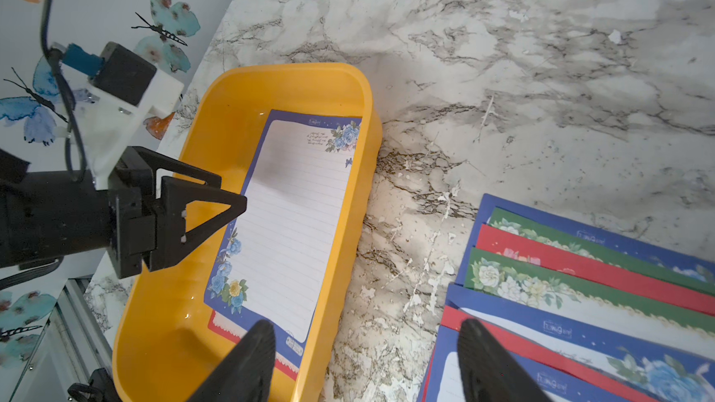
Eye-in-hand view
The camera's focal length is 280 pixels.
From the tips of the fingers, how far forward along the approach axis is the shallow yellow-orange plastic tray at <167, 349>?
5.7 inches
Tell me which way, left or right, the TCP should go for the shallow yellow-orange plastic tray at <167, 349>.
Left
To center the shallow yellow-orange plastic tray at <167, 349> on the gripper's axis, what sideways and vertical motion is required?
Left: 8.9 inches, then down: 8.9 inches
